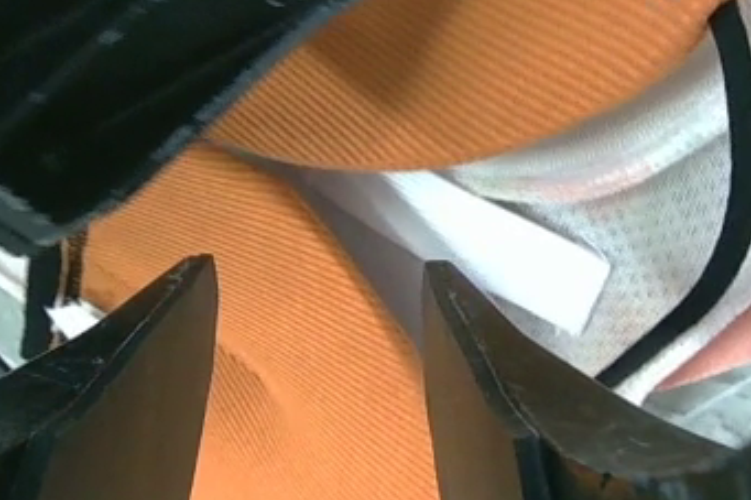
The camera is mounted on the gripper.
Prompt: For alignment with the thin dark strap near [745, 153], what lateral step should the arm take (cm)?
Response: right by 7.0

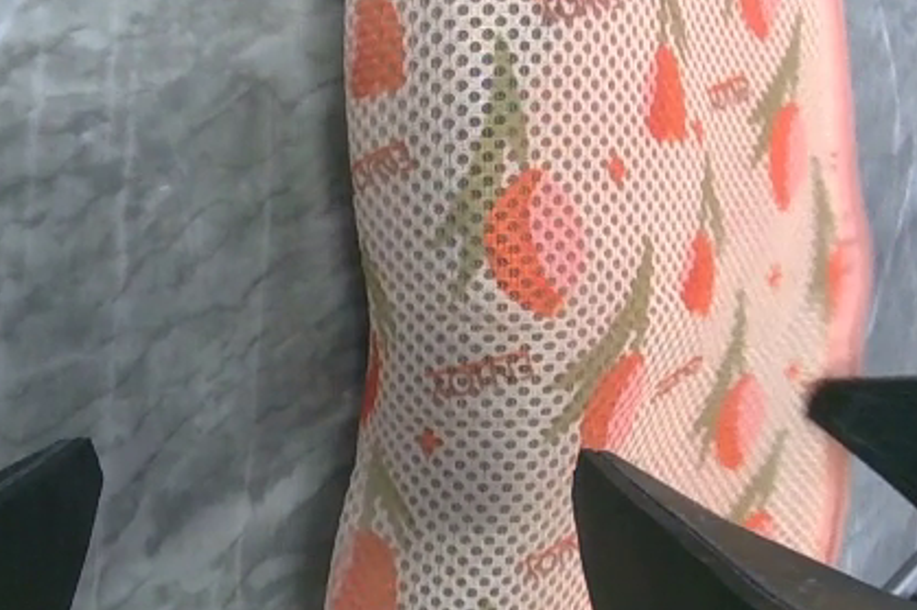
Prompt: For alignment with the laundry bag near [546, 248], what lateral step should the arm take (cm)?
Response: right by 4.2

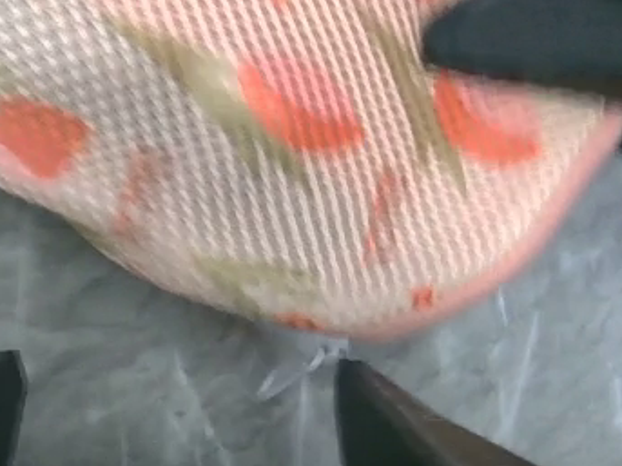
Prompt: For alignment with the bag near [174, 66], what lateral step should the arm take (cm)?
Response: left by 0.1

